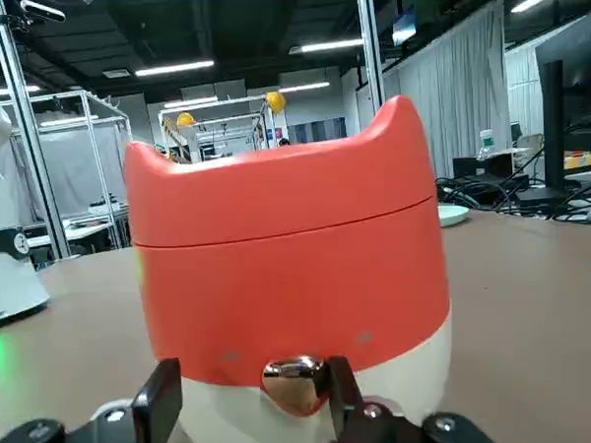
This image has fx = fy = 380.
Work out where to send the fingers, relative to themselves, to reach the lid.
Relative to the jaws and in their own frame, the lid is 1.2 cm right, 7.4 cm up and 0.4 cm back.
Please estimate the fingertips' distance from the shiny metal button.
The shiny metal button is located 1.6 cm from the end effector's fingertips.
